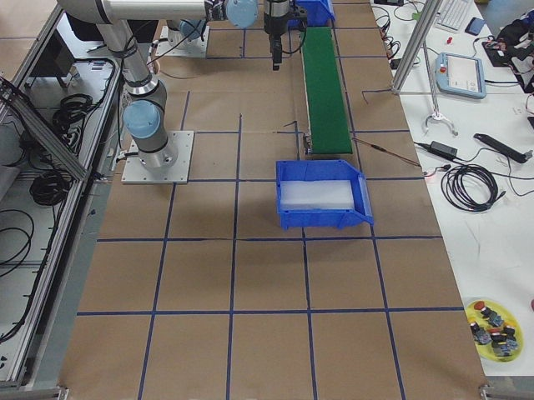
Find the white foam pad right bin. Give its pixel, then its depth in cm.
(294, 194), 111.3 cm
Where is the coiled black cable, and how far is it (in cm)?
(451, 182), 124.9 cm
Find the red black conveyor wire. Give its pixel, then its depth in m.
(375, 147), 1.256 m
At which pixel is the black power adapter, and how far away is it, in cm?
(438, 148), 132.4 cm
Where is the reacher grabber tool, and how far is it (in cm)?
(436, 115), 142.7 cm
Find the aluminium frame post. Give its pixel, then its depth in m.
(425, 23), 1.124 m
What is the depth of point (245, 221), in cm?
109.6
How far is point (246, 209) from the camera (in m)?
1.120
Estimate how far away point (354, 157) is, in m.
1.227
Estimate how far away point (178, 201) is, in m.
1.141
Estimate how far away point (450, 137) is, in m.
1.371
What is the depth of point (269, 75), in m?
1.476
